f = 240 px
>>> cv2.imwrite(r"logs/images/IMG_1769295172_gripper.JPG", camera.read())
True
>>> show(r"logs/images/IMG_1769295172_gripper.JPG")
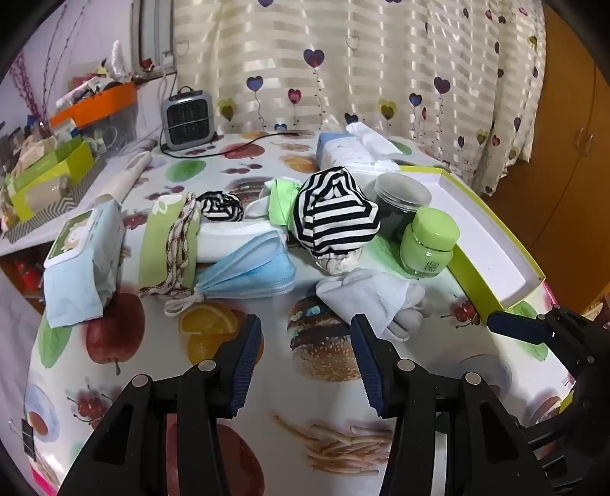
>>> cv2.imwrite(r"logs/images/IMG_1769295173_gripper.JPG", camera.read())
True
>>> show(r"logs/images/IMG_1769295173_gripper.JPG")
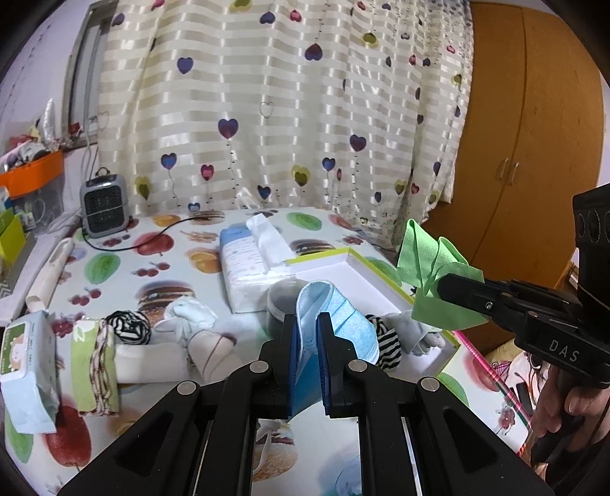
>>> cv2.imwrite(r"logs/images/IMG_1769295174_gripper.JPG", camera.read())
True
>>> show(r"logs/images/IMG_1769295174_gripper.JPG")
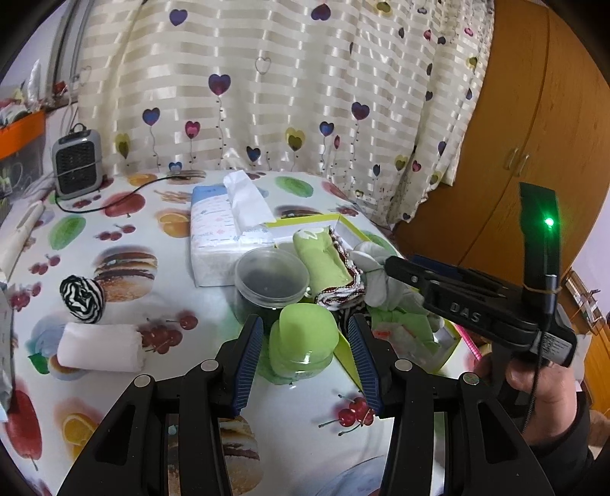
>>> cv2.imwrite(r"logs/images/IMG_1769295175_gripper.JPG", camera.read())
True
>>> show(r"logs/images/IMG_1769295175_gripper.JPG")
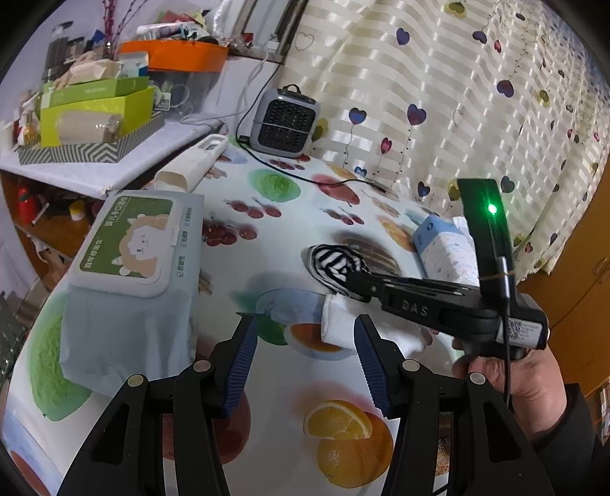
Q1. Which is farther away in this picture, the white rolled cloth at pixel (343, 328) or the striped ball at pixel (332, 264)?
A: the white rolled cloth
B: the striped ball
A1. B: the striped ball

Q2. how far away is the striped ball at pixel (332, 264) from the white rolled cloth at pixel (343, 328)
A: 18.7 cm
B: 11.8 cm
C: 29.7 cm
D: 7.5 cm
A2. D: 7.5 cm

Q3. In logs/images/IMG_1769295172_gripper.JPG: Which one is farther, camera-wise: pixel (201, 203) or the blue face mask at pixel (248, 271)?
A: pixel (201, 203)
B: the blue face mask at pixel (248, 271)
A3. A: pixel (201, 203)

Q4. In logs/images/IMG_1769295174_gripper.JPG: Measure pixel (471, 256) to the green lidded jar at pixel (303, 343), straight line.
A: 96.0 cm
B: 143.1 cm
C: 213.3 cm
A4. A: 96.0 cm

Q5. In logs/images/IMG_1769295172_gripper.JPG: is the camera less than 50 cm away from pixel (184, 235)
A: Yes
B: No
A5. A: Yes

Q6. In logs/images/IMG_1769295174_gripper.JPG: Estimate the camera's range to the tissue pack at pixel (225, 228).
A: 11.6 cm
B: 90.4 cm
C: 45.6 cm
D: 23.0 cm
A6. D: 23.0 cm

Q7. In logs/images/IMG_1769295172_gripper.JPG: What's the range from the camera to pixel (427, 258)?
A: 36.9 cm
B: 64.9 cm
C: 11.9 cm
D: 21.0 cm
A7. D: 21.0 cm

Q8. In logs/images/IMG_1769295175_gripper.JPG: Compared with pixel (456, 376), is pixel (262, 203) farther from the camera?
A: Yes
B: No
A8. A: Yes

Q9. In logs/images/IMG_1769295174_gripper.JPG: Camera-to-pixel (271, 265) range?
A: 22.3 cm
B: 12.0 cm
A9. A: 22.3 cm

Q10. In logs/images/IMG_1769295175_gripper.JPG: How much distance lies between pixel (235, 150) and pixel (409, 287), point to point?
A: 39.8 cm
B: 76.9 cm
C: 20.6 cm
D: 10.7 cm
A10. A: 39.8 cm

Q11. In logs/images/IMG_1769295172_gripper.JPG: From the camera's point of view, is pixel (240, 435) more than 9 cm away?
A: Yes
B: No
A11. A: Yes

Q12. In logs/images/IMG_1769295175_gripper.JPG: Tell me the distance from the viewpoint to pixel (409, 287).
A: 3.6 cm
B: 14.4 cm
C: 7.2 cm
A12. B: 14.4 cm

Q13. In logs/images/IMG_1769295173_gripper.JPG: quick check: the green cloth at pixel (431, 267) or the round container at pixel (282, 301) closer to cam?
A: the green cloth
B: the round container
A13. A: the green cloth

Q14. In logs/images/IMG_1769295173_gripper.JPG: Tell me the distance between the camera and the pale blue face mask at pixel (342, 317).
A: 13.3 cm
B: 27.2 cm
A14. A: 13.3 cm

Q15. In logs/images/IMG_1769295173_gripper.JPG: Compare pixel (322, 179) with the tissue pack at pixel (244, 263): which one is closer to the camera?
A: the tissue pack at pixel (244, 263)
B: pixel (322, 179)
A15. A: the tissue pack at pixel (244, 263)

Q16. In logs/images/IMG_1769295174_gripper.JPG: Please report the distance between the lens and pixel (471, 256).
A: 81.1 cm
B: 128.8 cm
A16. A: 81.1 cm

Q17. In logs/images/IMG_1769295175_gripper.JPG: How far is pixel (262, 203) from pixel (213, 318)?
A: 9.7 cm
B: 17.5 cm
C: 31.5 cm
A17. B: 17.5 cm

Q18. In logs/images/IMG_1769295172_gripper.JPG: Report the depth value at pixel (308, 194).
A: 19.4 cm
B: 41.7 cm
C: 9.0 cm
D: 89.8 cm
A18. A: 19.4 cm

